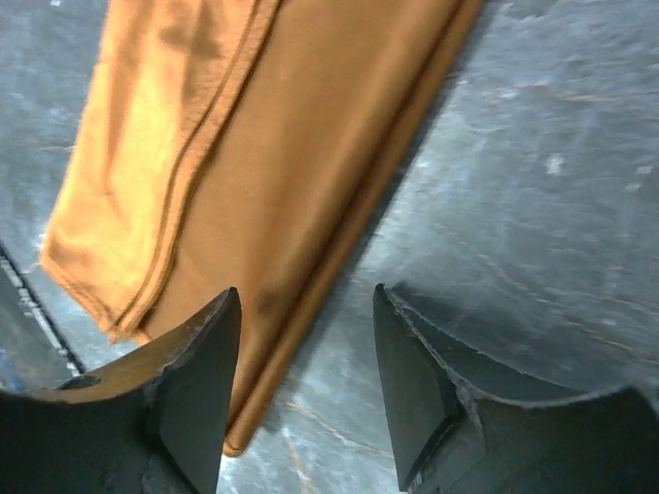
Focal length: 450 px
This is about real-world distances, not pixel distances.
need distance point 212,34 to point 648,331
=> 17.3 cm
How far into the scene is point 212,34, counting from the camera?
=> 17.0 cm
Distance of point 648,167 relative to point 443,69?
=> 6.1 cm
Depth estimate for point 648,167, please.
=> 11.5 cm
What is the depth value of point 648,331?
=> 11.8 cm
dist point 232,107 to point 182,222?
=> 5.4 cm
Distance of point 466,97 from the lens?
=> 13.6 cm
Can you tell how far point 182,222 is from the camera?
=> 19.1 cm
